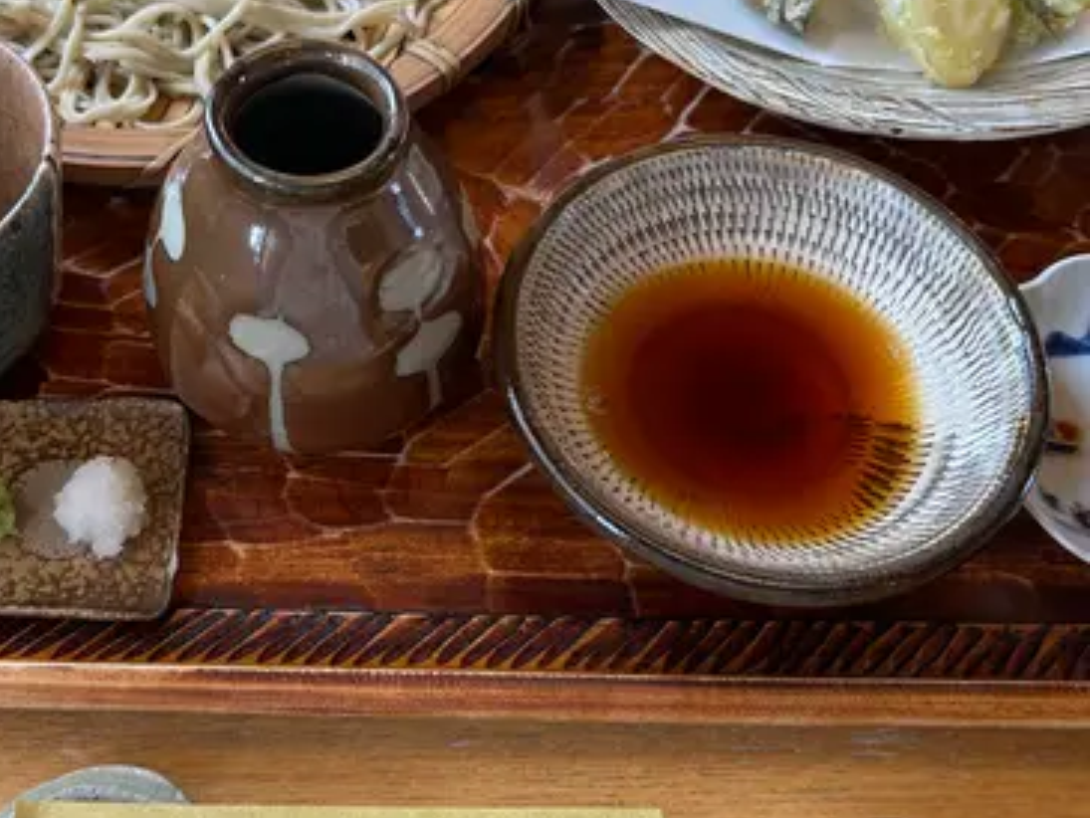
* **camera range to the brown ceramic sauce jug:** 44.7 cm
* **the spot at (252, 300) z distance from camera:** 45.4 cm
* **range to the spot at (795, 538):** 46.4 cm
